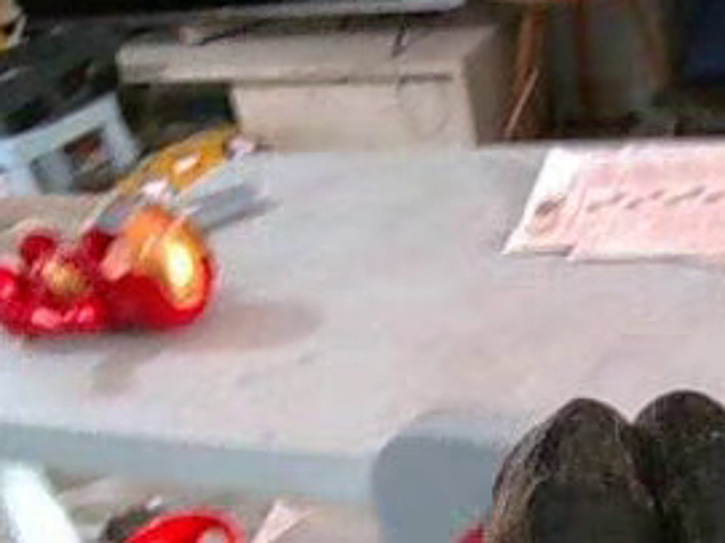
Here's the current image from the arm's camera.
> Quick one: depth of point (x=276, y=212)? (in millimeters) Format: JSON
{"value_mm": 1067}
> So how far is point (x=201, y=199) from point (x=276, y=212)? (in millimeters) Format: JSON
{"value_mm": 87}
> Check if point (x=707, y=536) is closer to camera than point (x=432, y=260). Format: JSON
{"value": true}
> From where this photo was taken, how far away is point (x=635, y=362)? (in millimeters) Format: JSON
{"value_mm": 728}
